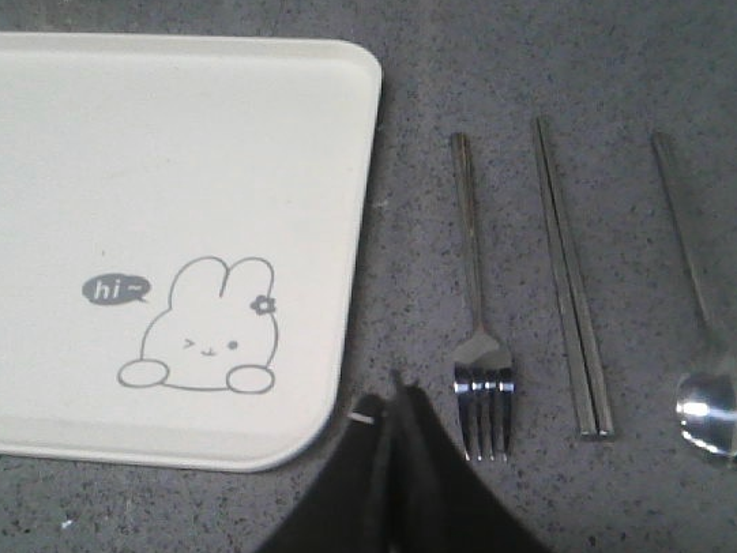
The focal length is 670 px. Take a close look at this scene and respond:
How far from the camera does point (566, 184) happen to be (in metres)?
0.34

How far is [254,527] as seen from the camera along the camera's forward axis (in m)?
0.26

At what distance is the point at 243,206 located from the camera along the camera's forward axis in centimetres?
34.8

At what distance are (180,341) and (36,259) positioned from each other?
0.298 feet

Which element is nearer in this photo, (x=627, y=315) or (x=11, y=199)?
(x=627, y=315)

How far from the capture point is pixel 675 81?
0.39 m

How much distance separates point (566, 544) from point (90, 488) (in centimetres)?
18.3

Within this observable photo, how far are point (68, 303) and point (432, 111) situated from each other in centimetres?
21.7

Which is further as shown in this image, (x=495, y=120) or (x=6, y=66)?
(x=6, y=66)

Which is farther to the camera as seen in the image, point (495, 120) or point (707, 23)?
point (707, 23)

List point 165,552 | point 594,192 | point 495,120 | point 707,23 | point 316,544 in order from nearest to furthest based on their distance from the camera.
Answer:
point 316,544, point 165,552, point 594,192, point 495,120, point 707,23

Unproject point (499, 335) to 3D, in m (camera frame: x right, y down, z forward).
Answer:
(0.058, 0.026, 0.297)

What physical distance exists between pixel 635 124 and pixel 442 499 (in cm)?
33.7

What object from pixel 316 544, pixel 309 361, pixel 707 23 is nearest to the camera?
pixel 316 544

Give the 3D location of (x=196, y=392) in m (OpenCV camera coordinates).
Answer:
(-0.073, 0.049, 0.288)

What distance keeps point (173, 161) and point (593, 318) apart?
233 millimetres

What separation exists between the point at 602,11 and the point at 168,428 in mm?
361

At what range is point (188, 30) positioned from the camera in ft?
1.45

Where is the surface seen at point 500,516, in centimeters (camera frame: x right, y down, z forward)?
(1.5, 2.7, 7.7)

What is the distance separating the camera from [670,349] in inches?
11.33

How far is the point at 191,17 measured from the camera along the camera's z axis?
0.45 m

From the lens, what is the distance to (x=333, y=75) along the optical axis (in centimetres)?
40.3

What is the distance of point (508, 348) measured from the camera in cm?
29.3
